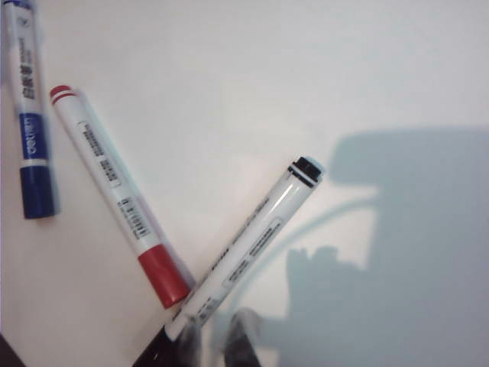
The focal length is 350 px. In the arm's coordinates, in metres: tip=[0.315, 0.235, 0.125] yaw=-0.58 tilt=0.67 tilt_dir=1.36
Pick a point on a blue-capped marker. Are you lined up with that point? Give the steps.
Blue-capped marker: at (19, 17)
Where the gripper would land if lowered vertically: (280, 266)
Error right in the picture ≈ -0.168 m
Error up in the picture ≈ 0.149 m
Picture right, in the arm's axes = (cos(yaw), sin(yaw)) = (cos(-0.58), sin(-0.58)) = (0.836, -0.548)
Picture up, in the arm's axes = (-sin(yaw), cos(yaw)) = (0.548, 0.836)
Move = error right × picture right + error up × picture up = -0.168 × (0.836, -0.548) + 0.149 × (0.548, 0.836) = (-0.059, 0.217) m
New position = tip + move = (0.315, 0.235) + (-0.059, 0.217) = (0.256, 0.452) m
Distance to move = √((-0.059)² + 0.217²) = 0.225 m
Lined up (within 0.02 m)? 0.225 ≥ 0.02, so no
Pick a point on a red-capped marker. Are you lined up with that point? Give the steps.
Red-capped marker: at (123, 198)
Where the gripper would land if lowered vertically: (280, 266)
Error right in the picture ≈ -0.087 m
Error up in the picture ≈ 0.034 m
Picture right, in the arm's axes = (cos(yaw), sin(yaw)) = (cos(-0.58), sin(-0.58)) = (0.836, -0.548)
Picture up, in the arm's axes = (-sin(yaw), cos(yaw)) = (0.548, 0.836)
Move = error right × picture right + error up × picture up = -0.087 × (0.836, -0.548) + 0.034 × (0.548, 0.836) = (-0.054, 0.076) m
New position = tip + move = (0.315, 0.235) + (-0.054, 0.076) = (0.261, 0.311) m
Distance to move = √((-0.054)² + 0.076²) = 0.093 m
Lined up (within 0.02 m)? 0.093 ≥ 0.02, so no
